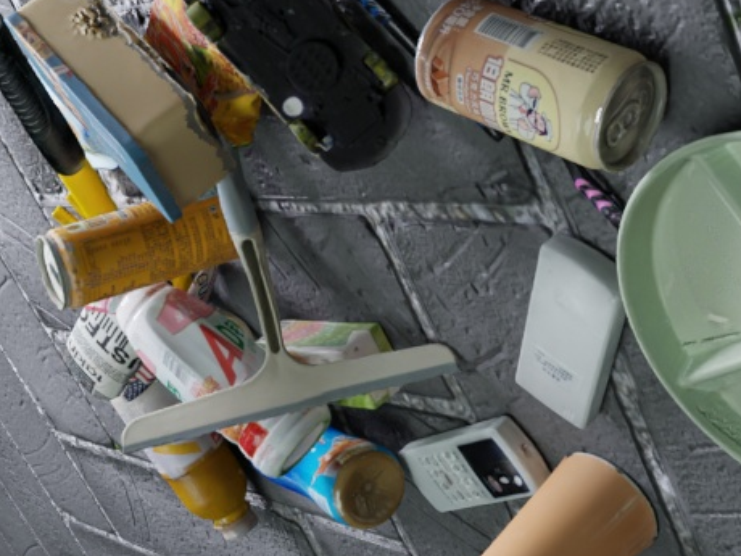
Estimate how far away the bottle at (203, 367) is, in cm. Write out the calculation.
Edge pixels: (134, 290), (307, 451)
Physical span across the line of sight ~ 17.3 cm
Span in the image = sqrt((307 - 134)**2 + (451 - 290)**2) = 236 px
Focal length ~ 1480 px
Distance = focal length * physical span / span in the image = 1480 * 17.3 / 236 = 108.5 cm
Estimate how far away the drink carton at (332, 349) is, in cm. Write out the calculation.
Edge pixels: (284, 346), (391, 346)
Physical span across the line of sight ~ 7.8 cm
Span in the image = 391 - 284 = 107 px
Distance = focal length * physical span / span in the image = 1480 * 7.8 / 107 = 107.9 cm
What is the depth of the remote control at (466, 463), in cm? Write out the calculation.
Edge pixels: (414, 485), (538, 449)
Physical span across the line of sight ~ 9.1 cm
Span in the image = sqrt((538 - 414)**2 + (485 - 449)**2) = 129 px
Distance = focal length * physical span / span in the image = 1480 * 9.1 / 129 = 104.4 cm
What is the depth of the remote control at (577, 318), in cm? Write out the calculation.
Edge pixels: (592, 246), (557, 416)
Physical span across the line of sight ~ 10.1 cm
Span in the image = sqrt((592 - 557)**2 + (416 - 246)**2) = 174 px
Distance = focal length * physical span / span in the image = 1480 * 10.1 / 174 = 85.9 cm
